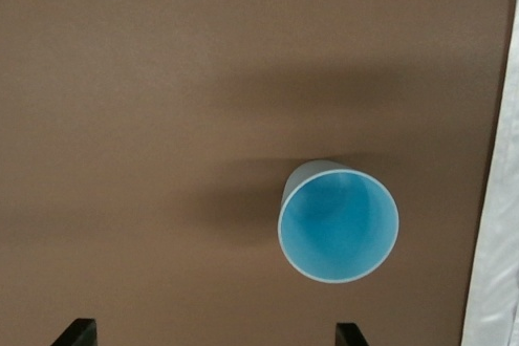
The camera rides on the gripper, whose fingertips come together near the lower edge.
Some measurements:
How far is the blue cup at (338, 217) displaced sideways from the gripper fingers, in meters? Right by 0.089 m.
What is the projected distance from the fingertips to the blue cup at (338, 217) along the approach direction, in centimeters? 17.3 cm.
